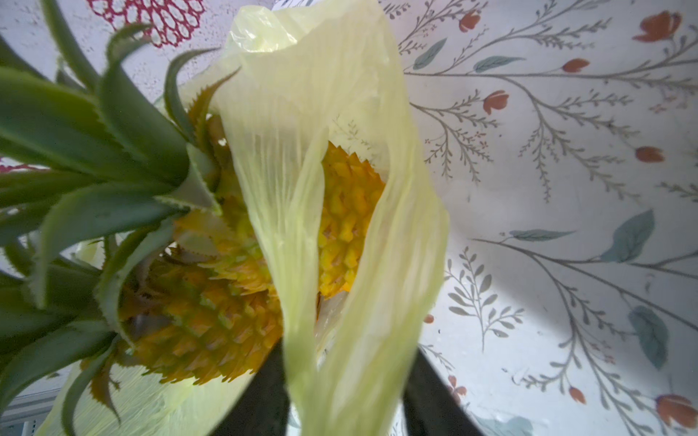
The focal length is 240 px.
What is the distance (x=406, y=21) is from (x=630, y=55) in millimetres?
170

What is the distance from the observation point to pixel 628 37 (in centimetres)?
13.3

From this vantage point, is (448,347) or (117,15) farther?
(117,15)

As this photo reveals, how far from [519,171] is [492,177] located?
0.049ft

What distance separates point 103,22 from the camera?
369mm

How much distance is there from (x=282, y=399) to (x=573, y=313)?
5.69 inches

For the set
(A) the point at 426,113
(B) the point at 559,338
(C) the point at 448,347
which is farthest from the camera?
(A) the point at 426,113

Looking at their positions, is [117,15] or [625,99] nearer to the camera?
[625,99]

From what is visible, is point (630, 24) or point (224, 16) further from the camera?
point (224, 16)

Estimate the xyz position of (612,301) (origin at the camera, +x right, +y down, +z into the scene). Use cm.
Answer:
(12.8, 3.9, 11.7)

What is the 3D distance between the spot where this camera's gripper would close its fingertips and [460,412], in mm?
44

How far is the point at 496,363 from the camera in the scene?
0.458 ft

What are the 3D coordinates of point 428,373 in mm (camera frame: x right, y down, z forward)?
(25, 45, 74)

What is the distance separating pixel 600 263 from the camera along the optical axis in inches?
4.81

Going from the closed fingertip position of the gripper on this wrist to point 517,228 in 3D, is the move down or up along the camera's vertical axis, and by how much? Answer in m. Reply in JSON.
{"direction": "up", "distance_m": 0.042}

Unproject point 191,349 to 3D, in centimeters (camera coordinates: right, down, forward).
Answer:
(-6.9, 5.7, 10.9)

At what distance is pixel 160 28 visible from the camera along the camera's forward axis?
411 millimetres

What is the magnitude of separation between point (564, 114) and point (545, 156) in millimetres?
25

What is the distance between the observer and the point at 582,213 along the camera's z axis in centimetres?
13.0

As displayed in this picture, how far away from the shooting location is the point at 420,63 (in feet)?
0.708

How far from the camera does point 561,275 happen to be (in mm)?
130

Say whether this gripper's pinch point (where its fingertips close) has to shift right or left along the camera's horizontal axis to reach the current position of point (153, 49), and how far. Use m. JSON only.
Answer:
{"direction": "left", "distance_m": 0.329}

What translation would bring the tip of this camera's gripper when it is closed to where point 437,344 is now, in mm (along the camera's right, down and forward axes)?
(60, 30, 66)

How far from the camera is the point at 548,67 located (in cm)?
15.4

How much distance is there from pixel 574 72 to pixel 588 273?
109mm

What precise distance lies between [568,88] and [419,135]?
9.2cm

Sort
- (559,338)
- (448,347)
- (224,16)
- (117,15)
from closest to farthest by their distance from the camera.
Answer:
(559,338)
(448,347)
(117,15)
(224,16)
